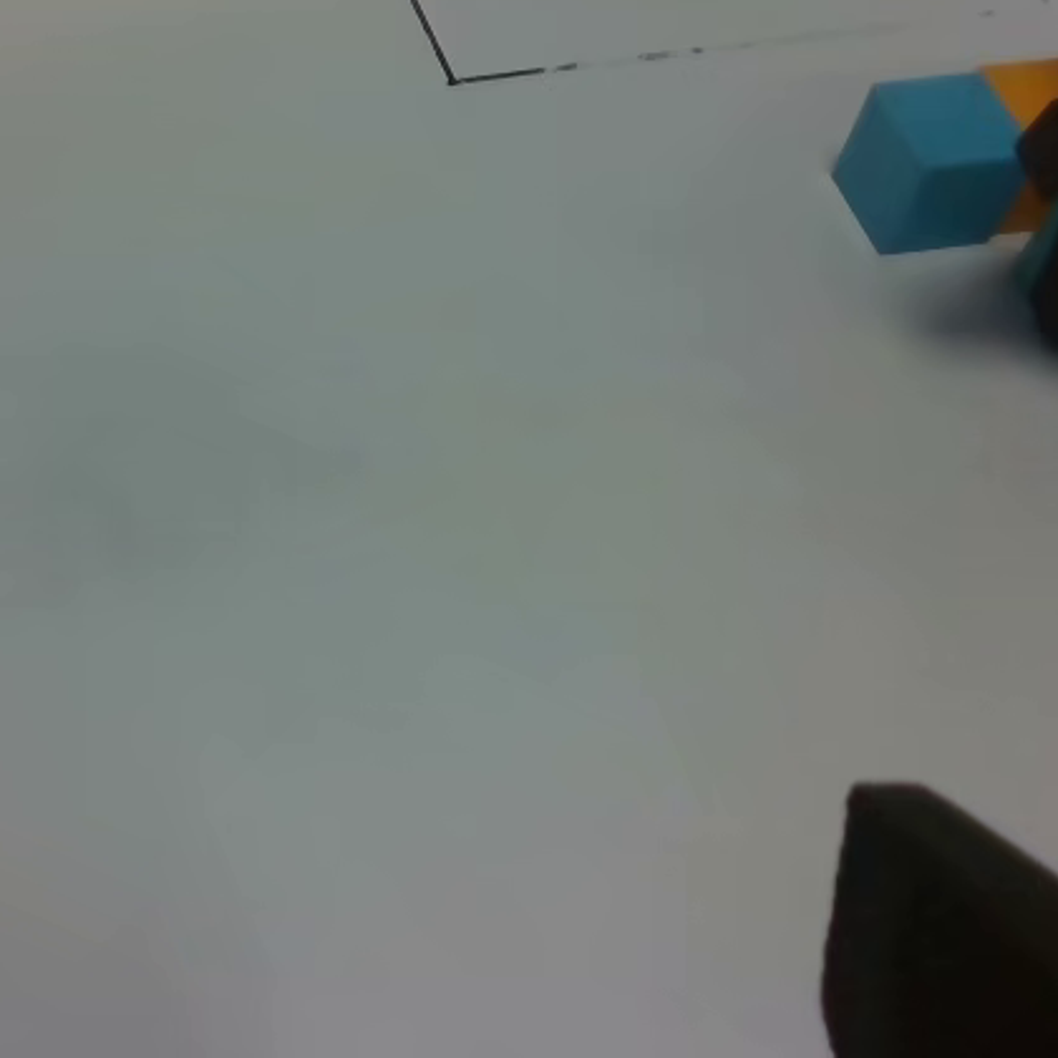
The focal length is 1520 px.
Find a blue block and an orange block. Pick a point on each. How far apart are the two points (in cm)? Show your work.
Blue block: pixel (928, 170), depth ≈ 46.2 cm
Orange block: pixel (1029, 86), depth ≈ 48.3 cm
Offset across the image ≈ 4.9 cm
Depth offset = 48.3 − 46.2 = 2.1 cm
Total distance = √(offset across the image² + depth offset²) = √(4.9² + 2.1²) = 5.3 cm
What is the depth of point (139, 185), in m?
0.485
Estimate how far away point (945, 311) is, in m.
0.477
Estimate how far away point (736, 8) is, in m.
0.566
